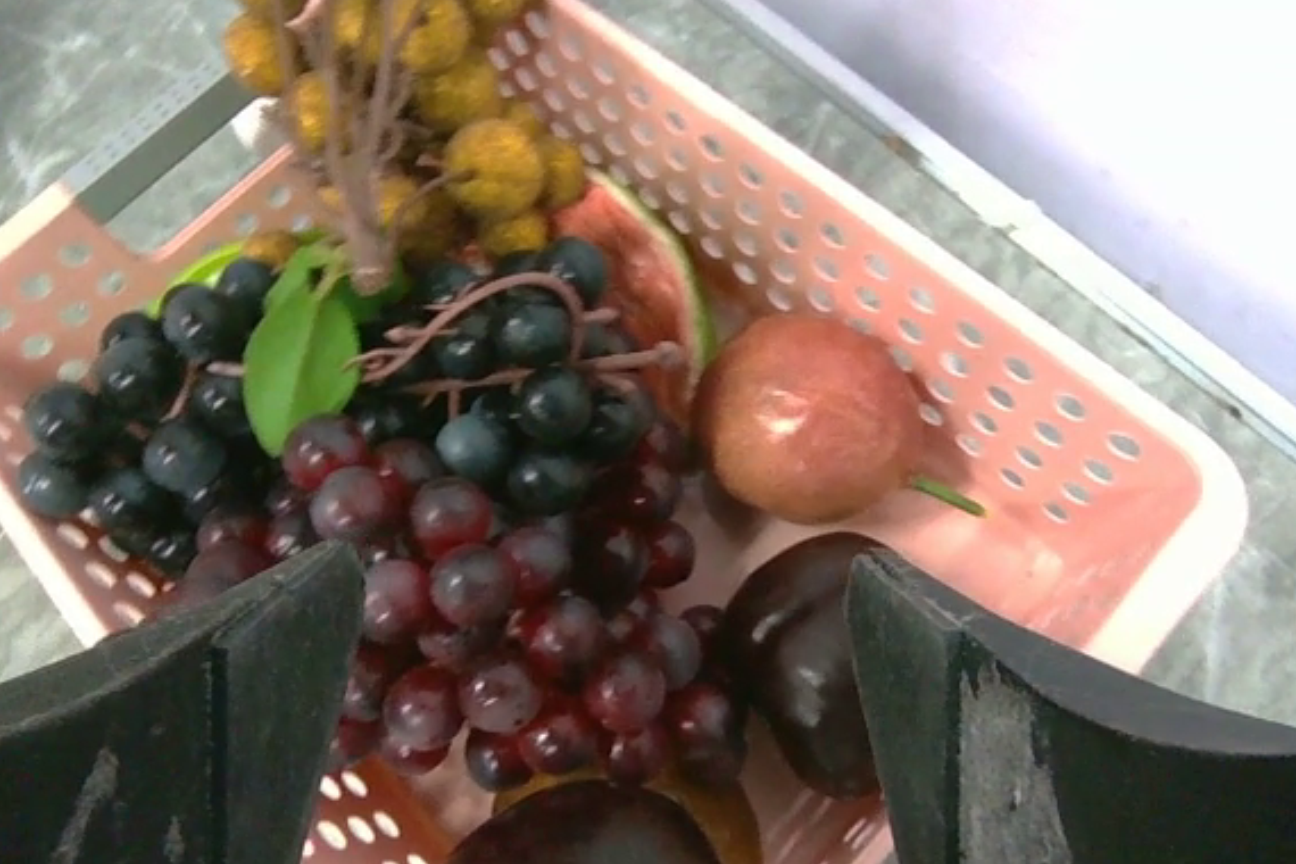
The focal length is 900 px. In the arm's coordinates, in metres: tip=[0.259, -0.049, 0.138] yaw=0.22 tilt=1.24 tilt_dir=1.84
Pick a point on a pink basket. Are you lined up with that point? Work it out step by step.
Pink basket: pixel (1117, 510)
Spot straight below the gripper: (668, 630)
Gap right in the image: about 0.112 m
Gap up in the image: about 0.030 m
Image right, in the arm's axes = (cos(yaw), sin(yaw)) = (cos(0.22), sin(0.22)) = (0.976, 0.218)
Image up, in the arm's axes = (-sin(yaw), cos(yaw)) = (-0.218, 0.976)
Move = gap right * image right + gap up * image up = 0.112 * (0.976, 0.218) + 0.030 * (-0.218, 0.976) = (0.103, 0.054) m
Target = tip + move = (0.259, -0.049) + (0.103, 0.054) = (0.362, 0.005) m
Distance to move = sqrt(0.103^2 + 0.054^2) = 0.116 m
Lined up (within 0.02 m)? 0.116 >= 0.02, so no
